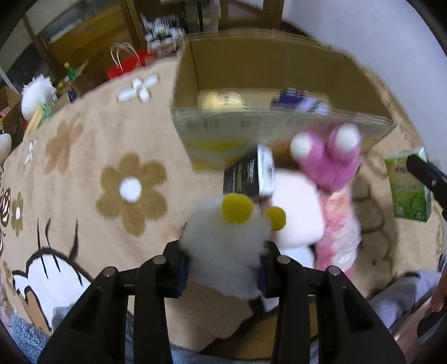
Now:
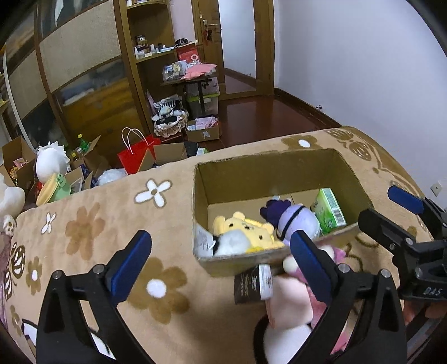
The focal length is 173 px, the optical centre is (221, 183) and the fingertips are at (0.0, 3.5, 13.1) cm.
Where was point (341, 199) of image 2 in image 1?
[352, 107]
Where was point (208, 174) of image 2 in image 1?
[200, 47]
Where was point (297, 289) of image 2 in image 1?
[306, 185]
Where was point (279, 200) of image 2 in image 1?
[285, 95]
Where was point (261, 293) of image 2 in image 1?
[260, 185]
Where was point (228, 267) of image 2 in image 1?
[217, 147]
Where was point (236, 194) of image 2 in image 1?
[233, 79]
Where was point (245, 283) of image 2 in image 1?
[239, 174]
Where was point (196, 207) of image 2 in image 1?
[181, 76]
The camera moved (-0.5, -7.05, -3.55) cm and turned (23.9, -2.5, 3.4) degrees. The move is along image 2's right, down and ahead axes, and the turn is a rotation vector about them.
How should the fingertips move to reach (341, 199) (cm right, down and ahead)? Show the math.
In image 1: (352, 107)
Lens distortion: too large to triangulate
Depth ~ 24.6 cm
Right of the camera ~ 21.0 cm
Down from the camera ~ 2.9 cm
From the fingertips = (right, down, depth) - fingertips = (21.0, 2.9, 24.6) - (0.0, 3.5, 13.1) = (21.0, -0.6, 11.5) cm
Between the fingers? no
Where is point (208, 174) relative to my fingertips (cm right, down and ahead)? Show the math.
In image 1: (200, 47)
Lens distortion: too large to triangulate
Depth ~ 26.9 cm
Right of the camera = (x - centre x) * depth / focal length = (208 - 221) * 26.9 / 173 = -2.0 cm
Down from the camera = (y - centre y) * depth / focal length = (174 - 183) * 26.9 / 173 = -1.4 cm
From the fingertips = (right, down, depth) - fingertips = (-2.0, -1.4, 26.9) - (0.0, 3.5, 13.1) = (-2.0, -4.9, 13.8) cm
Between the fingers? no
